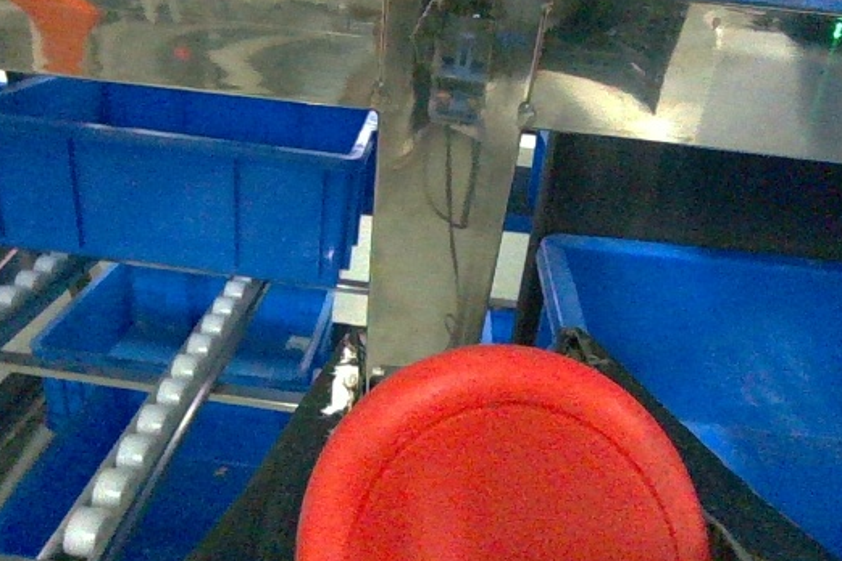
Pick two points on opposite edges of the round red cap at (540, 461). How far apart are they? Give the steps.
True span ≈ 3.5 cm
Opposite edges: (320, 461), (681, 461)
Span in the image = 681 - 320 = 361 px
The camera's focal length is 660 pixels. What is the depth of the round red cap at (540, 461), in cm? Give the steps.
Depth = focal length × true span / span in the image = 660 × 3.5 / 361 = 6.4 cm
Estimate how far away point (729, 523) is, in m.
0.06
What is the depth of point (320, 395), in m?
0.07
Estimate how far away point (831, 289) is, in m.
0.50
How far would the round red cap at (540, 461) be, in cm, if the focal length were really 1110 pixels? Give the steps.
Depth = focal length × true span / span in the image = 1110 × 3.5 / 361 = 10.8 cm
